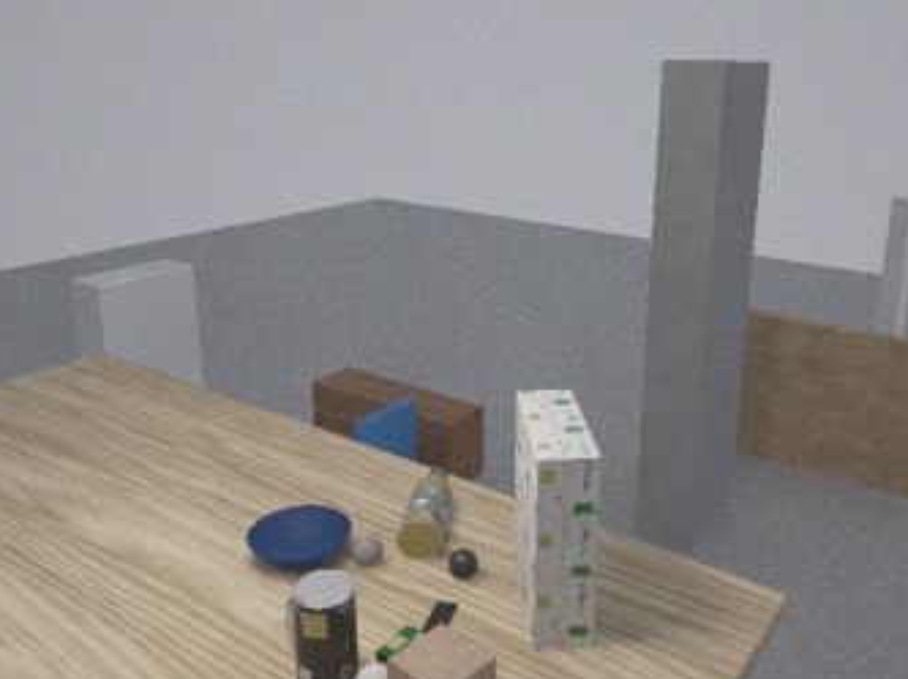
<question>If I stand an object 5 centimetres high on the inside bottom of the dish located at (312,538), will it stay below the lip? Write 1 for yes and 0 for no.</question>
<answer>0</answer>
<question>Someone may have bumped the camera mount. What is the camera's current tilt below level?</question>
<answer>~19 degrees.</answer>
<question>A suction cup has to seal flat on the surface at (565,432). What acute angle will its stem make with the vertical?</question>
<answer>~0 degrees.</answer>
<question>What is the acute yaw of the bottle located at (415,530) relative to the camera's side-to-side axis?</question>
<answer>~83 degrees.</answer>
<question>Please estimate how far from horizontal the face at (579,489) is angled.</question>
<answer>~90 degrees.</answer>
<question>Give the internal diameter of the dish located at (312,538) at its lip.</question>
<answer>~13 centimetres.</answer>
